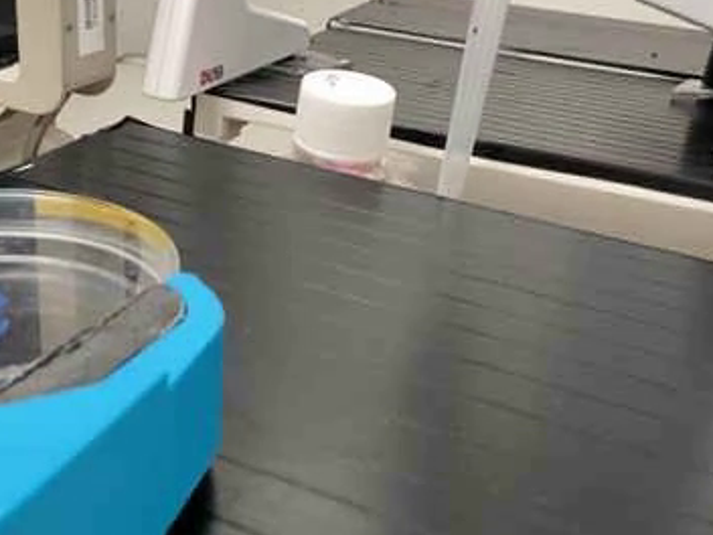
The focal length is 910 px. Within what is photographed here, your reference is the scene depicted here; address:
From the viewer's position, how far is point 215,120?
447mm

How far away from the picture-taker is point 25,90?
389 mm

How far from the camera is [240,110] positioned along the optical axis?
0.442 meters

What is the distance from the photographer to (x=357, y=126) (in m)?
0.363
